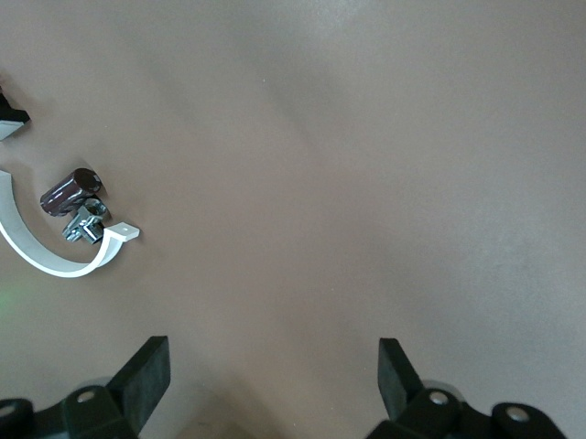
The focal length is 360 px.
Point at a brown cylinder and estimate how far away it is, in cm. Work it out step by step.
Pixel: (82, 183)
Opposite edges: (47, 212), (95, 173)
Span in pixels = sqrt((95 - 47)**2 + (212 - 173)**2) = 62 px
Real span ~ 6.6 cm
Distance = focal length * real span / span in pixels = 360 * 6.6 / 62 = 38.3 cm
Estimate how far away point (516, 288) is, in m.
0.309
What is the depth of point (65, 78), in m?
0.350
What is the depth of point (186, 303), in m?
0.403
